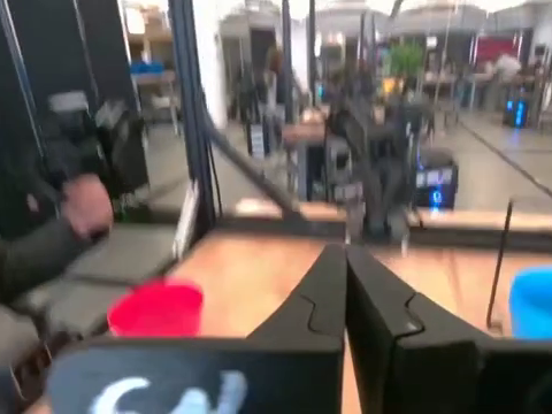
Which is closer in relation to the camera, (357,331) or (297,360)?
(297,360)

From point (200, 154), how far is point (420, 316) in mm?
719

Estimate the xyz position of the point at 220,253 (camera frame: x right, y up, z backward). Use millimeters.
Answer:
(-120, -102, -830)

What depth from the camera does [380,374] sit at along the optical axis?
2.73 inches

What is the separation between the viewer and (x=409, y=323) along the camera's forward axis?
0.201 ft

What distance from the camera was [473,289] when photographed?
0.644m

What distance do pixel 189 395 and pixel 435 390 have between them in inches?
1.25

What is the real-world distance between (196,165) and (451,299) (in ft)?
1.775

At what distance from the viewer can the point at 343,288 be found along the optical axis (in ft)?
0.248

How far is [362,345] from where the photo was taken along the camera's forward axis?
3.21 inches

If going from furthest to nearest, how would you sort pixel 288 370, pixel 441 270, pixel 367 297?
pixel 441 270 → pixel 367 297 → pixel 288 370

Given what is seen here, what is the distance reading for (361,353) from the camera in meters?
0.082

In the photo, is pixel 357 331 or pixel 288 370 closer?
pixel 288 370

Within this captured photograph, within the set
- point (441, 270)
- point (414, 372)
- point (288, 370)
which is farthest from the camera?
point (441, 270)

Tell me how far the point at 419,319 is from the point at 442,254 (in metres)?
0.787

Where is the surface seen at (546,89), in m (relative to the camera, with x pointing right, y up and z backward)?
(2.891, 1.259, -3.669)

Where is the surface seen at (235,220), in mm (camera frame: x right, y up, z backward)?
(-96, -32, -913)

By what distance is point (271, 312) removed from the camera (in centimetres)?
62.3

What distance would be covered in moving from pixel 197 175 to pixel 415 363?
736mm

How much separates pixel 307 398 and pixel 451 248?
2.821ft

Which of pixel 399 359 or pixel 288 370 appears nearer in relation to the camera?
pixel 288 370

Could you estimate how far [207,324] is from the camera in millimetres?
596

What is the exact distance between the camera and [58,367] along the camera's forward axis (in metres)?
0.035
